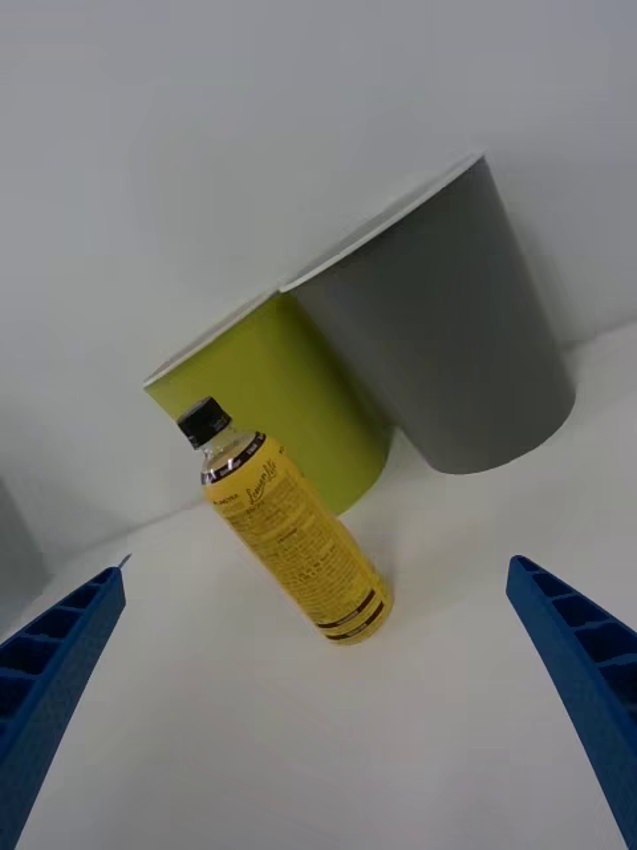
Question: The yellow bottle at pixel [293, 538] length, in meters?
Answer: 0.208

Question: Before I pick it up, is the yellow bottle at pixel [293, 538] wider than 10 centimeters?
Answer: nope

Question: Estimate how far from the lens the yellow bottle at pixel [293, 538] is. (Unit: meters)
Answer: 0.349

